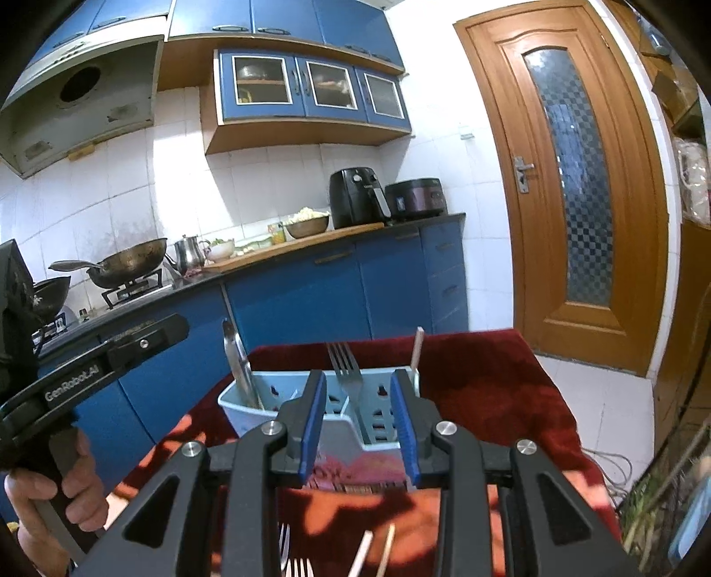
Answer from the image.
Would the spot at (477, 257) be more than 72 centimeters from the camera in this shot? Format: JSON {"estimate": true}
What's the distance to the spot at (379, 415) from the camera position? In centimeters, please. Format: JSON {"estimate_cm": 26.0}
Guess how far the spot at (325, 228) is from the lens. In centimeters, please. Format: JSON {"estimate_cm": 107.5}
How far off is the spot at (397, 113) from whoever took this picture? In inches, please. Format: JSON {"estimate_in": 49.1}
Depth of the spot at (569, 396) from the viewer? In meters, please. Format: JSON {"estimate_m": 0.901}
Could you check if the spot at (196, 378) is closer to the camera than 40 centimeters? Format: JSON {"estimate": false}
